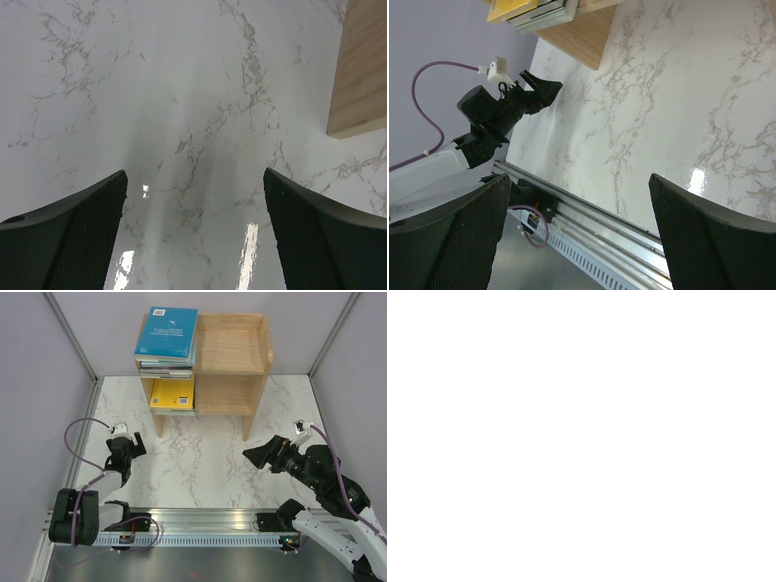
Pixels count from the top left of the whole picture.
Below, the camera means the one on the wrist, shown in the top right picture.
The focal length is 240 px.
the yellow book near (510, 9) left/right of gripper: left
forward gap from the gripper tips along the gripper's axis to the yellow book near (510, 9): 0.283 m
